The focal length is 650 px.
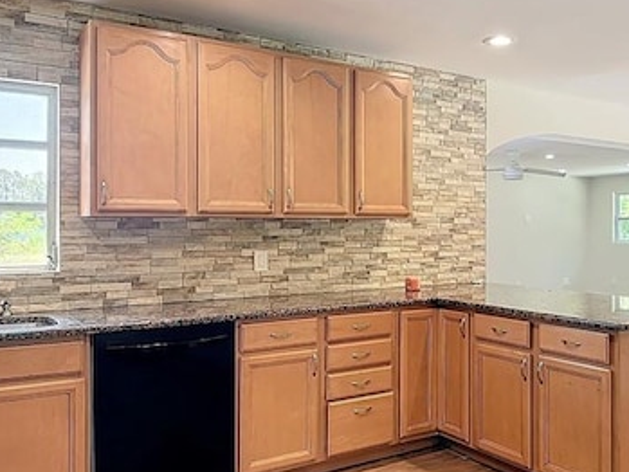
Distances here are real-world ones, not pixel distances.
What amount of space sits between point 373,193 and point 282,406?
53.0 inches

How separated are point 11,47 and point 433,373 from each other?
9.09ft

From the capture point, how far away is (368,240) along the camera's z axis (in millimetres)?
4329

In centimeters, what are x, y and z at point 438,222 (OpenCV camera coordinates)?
(90, -10, 461)

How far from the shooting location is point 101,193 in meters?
3.22

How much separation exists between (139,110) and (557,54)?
99.9 inches

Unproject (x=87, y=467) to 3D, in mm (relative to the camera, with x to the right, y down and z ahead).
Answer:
(-933, 970, 2955)

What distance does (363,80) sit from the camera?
387 centimetres

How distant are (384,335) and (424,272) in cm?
102

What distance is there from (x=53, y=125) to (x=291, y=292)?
5.13 feet

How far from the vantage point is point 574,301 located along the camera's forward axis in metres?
3.43

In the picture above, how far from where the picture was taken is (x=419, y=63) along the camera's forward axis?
443cm

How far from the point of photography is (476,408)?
3563mm

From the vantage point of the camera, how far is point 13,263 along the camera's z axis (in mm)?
3406

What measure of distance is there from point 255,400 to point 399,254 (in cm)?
159

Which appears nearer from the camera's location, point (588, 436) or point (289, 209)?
point (588, 436)

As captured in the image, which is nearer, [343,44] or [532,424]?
[532,424]

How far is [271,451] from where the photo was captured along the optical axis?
11.0ft

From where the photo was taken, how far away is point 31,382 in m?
2.84

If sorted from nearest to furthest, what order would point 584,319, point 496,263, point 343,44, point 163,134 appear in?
point 584,319
point 163,134
point 343,44
point 496,263

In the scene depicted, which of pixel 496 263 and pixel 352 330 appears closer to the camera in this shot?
pixel 352 330

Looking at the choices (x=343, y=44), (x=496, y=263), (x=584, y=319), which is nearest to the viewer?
(x=584, y=319)

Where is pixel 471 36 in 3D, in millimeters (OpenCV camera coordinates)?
(918, -1166, 3709)
